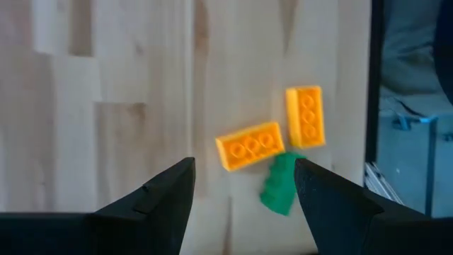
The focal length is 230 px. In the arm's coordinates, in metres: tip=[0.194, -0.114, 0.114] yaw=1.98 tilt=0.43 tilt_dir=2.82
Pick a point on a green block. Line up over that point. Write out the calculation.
Green block: at (279, 187)
Where the gripper would land: (200, 144)
Gap right in the picture ~ 0.080 m
Gap up in the picture ~ -0.044 m
Picture right, in the arm's axes = (cos(yaw), sin(yaw)) = (cos(1.98), sin(1.98)) = (-0.398, 0.917)
Picture up, in the arm's axes = (-sin(yaw), cos(yaw)) = (-0.917, -0.398)
Move = gap right * picture right + gap up * picture up = 0.080 * (-0.398, 0.917) + (-0.044) * (-0.917, -0.398) = (0.009, 0.091) m
Target = tip + move = (0.194, -0.114) + (0.009, 0.091) = (0.203, -0.023) m
Length of the move = sqrt(0.009**2 + 0.091**2) = 0.091 m
Lined up before moving (within 0.02 m)? 0.091 >= 0.02, so no
